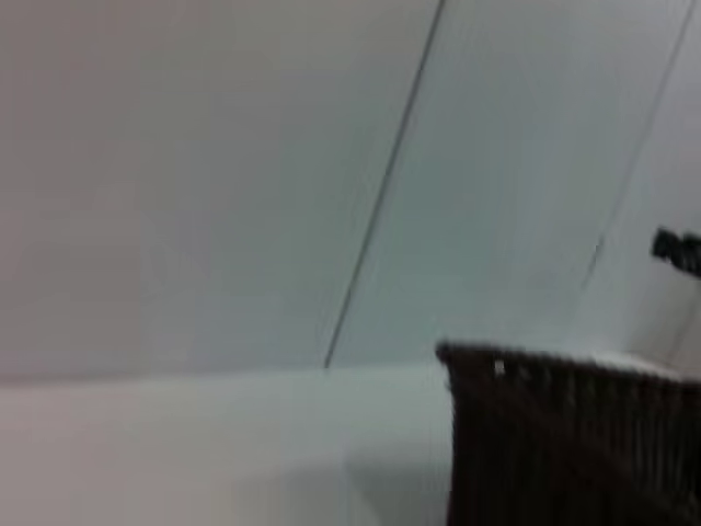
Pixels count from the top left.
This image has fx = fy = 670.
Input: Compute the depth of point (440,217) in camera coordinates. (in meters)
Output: approximately 0.609m
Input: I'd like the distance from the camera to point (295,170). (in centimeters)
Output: approximately 50.5cm
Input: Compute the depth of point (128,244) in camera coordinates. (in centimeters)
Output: approximately 45.3cm
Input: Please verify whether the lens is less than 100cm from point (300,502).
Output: yes
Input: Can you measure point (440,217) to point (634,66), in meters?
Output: approximately 0.267m
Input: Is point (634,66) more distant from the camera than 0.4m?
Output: yes
